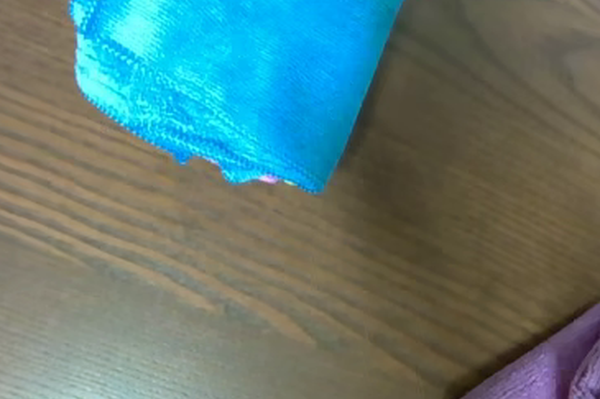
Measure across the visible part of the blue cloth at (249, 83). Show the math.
Real size ≈ 13.6 cm
Edge pixels: (79, 83), (369, 83)
Size in pixels = 369 − 79 = 290 px
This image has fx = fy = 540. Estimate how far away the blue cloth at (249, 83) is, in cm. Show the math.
Distance = focal length × real size / size in pixels = 540 × 13.6 / 290 = 25.3 cm
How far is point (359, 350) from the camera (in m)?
0.336
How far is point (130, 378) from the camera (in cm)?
30.4
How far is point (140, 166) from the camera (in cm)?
31.2
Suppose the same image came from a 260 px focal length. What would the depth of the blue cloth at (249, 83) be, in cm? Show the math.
Distance = focal length × real size / size in pixels = 260 × 13.6 / 290 = 12.2 cm
